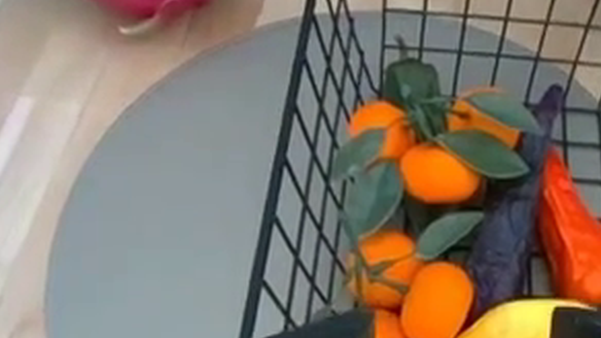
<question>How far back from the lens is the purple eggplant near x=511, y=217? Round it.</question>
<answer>14 in</answer>
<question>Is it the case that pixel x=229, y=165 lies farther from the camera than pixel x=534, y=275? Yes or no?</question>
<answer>yes</answer>
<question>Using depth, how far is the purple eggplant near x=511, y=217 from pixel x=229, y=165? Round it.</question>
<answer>8 in</answer>
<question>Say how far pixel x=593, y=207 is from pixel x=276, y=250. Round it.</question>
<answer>8 in</answer>
